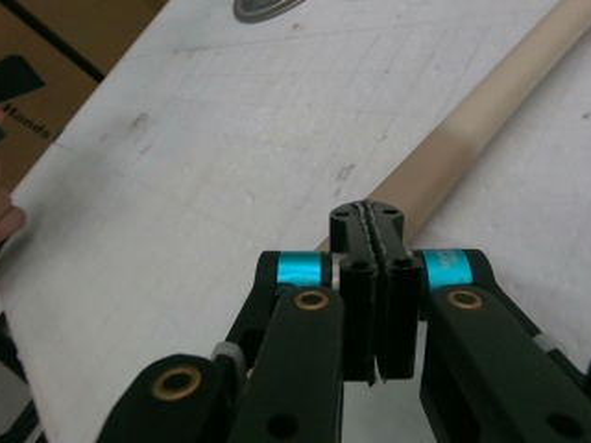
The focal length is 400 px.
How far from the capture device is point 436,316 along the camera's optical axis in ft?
0.208

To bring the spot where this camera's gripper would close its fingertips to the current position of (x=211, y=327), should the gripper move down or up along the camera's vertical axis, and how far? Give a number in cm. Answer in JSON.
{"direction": "down", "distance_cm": 3.6}

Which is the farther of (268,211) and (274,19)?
(274,19)

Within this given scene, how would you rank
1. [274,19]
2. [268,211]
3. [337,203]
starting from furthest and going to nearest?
[274,19] > [268,211] > [337,203]

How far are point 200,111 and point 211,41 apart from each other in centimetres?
9.7

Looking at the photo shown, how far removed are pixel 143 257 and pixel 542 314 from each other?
0.190 meters

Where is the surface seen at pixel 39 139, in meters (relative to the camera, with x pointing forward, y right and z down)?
(1.691, -1.037, -0.334)

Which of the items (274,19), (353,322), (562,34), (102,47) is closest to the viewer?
(353,322)

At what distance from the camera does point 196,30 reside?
376 millimetres

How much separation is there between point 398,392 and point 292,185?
9.8cm

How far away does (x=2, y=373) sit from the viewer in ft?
5.120

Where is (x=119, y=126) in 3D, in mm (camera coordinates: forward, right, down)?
(360, -154, -83)

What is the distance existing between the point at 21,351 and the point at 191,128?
17.0 cm

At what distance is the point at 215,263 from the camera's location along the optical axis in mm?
182

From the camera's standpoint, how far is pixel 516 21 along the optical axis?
149 mm

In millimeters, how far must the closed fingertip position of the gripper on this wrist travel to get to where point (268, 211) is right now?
73

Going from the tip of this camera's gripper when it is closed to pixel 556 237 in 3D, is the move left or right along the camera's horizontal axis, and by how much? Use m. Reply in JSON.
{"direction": "right", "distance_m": 0.053}

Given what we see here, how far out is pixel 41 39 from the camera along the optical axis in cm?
160.2

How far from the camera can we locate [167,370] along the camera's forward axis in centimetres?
5.5

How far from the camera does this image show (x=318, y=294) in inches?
2.60

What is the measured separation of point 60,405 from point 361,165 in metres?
0.181

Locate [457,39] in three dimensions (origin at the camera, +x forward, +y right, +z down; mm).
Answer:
(163, 68, -76)

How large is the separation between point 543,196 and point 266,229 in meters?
0.105

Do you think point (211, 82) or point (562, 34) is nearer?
point (562, 34)

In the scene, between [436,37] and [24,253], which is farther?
[24,253]

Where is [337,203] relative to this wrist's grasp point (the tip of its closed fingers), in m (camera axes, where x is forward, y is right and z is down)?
(0.045, 0.000, -0.013)

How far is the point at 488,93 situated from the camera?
10.3cm
